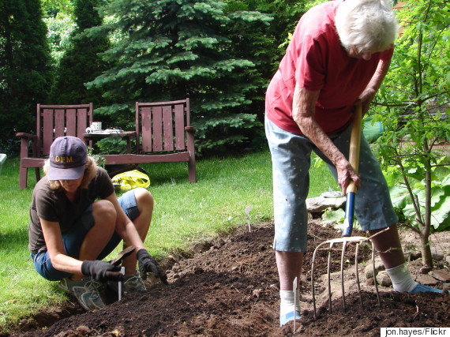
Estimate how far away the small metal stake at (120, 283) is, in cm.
310.6
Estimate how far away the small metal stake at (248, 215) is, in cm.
439.1
